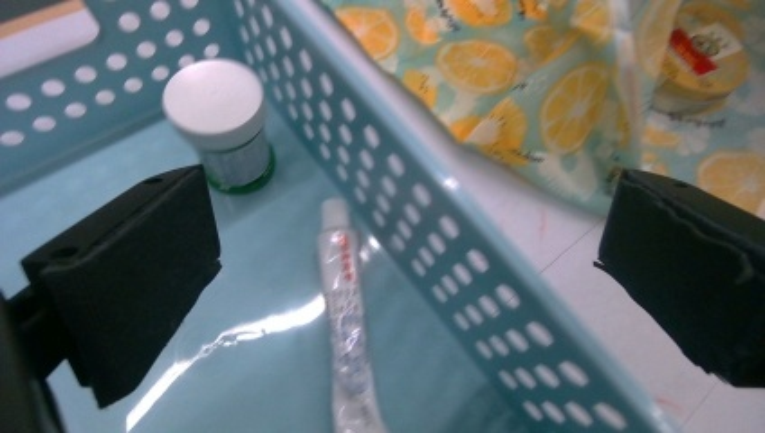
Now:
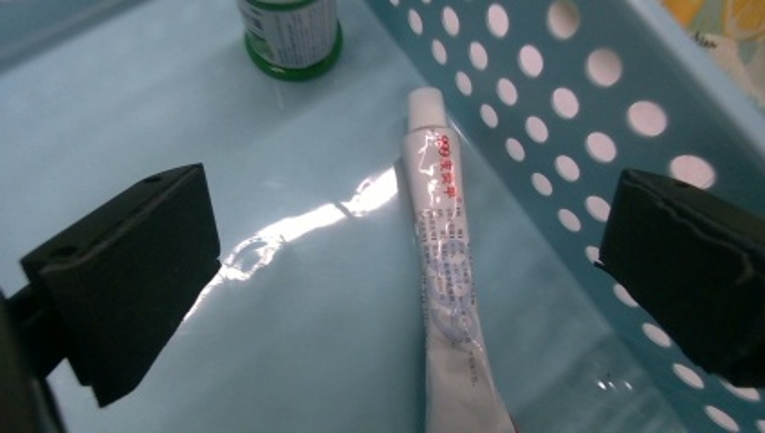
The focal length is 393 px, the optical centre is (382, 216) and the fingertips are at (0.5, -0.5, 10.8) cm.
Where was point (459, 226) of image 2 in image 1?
[355, 302]
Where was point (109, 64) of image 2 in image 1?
[90, 185]
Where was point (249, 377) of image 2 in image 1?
out of view
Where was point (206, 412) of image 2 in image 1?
out of view
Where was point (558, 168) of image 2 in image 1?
[431, 243]
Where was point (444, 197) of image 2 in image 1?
[344, 281]
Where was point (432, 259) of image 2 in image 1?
[334, 329]
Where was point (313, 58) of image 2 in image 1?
[251, 178]
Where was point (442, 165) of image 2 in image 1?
[343, 256]
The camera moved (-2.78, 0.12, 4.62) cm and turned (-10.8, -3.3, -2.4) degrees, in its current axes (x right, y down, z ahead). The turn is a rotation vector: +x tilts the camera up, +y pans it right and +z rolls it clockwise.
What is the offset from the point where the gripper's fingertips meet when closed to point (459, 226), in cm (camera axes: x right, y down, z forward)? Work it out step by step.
Same point in image 1: (355, 302)
Lens distortion: small
Corrected for the turn = (355, 302) rotated by (10.8, 3.3, 2.4) degrees = (376, 226)
Disparity in x = 376 - 459 = -83 px
Pixels from centre = 376 - 382 = -6 px
Depth = (focal length × move right - pixels from centre × move ahead) / disparity = (393 × (-2.78) - (-6) × 4.62) / (-83) = (-1092.54 - (-27.72)) / (-83) = -1064.82 / (-83) = 12.8 cm
Right of the camera = (x - centre x) × depth / focal length = (459 - 382) × 12.8 / 393 = 2.5 cm
Down from the camera = (y - centre y) × depth / focal length = (226 - 216) × 12.8 / 393 = 0.3 cm
From the fingertips = (right, down, depth) - fingertips = (2.5, 0.3, 12.8) - (0.5, -0.5, 10.8) = (2.0, 0.8, 2.0) cm
Would the fingertips close on that exact spot? no
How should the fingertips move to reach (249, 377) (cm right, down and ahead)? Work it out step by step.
Same point in image 1: out of view, so can't triangulate
Estimated depth ≈ 13.4 cm
Right of the camera = (x - centre x) × depth / focal length = (249 - 382) × 13.4 / 393 = -4.5 cm
Down from the camera = (y - centre y) × depth / focal length = (377 - 216) × 13.4 / 393 = 5.5 cm
From the fingertips = (right, down, depth) - fingertips = (-4.5, 5.5, 13.4) - (0.5, -0.5, 10.8) = (-5.0, 6.0, 2.6) cm
Would the fingertips close on that exact spot? no
